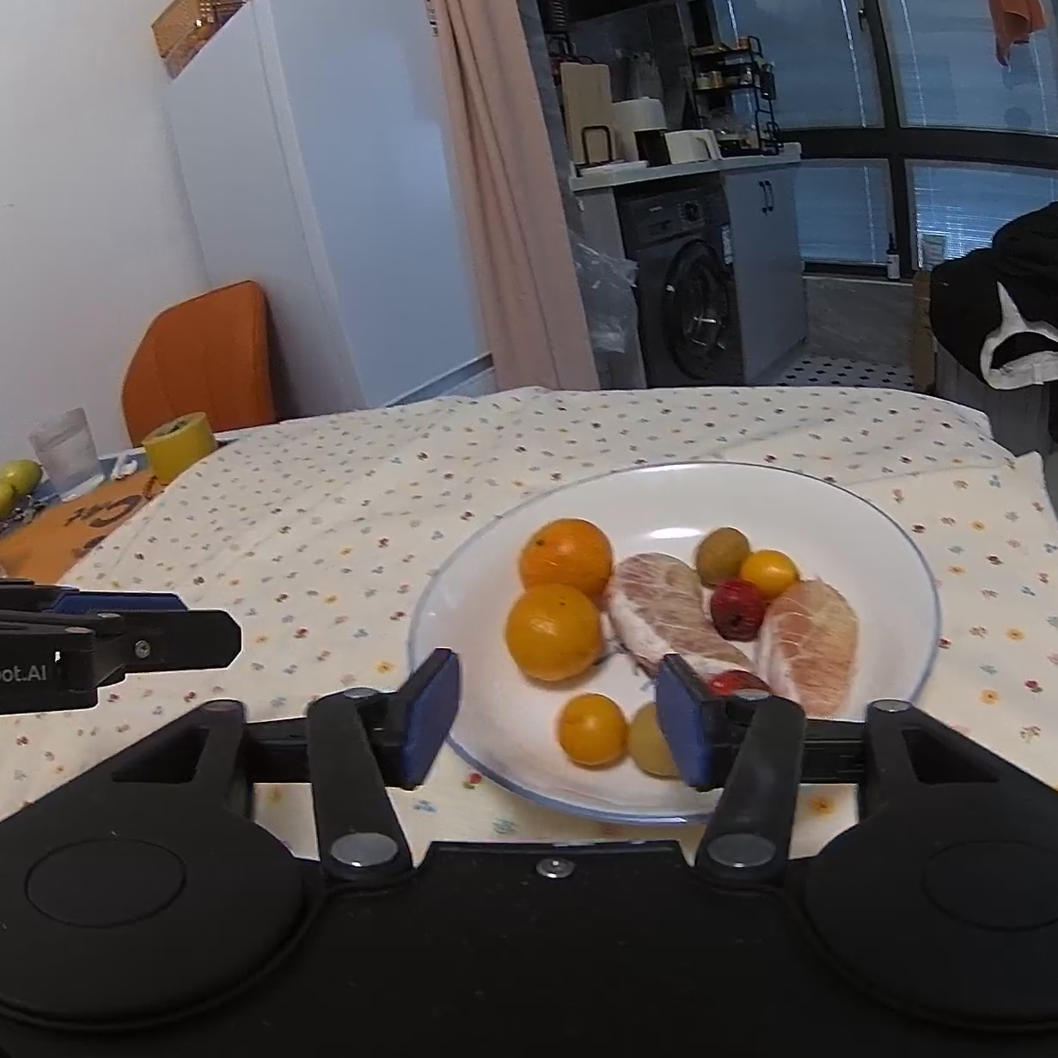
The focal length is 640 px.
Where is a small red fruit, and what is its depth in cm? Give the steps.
Pixel: (739, 609)
Opposite edges: (709, 610), (764, 610)
Size in the image = 764 − 709 = 55 px
Actual size ≈ 2.3 cm
Depth = focal length × actual size / size in the image = 640 × 2.3 / 55 = 26.8 cm
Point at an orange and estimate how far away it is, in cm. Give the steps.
Pixel: (553, 632)
Opposite edges: (504, 632), (601, 632)
Size in the image = 601 − 504 = 97 px
Actual size ≈ 3.8 cm
Depth = focal length × actual size / size in the image = 640 × 3.8 / 97 = 25.1 cm
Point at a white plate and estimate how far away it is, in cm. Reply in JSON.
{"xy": [834, 535], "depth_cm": 26.7}
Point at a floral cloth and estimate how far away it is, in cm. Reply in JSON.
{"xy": [314, 528], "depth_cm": 42.5}
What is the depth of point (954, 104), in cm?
173.8
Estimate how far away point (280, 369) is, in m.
1.212
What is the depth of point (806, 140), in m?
2.237
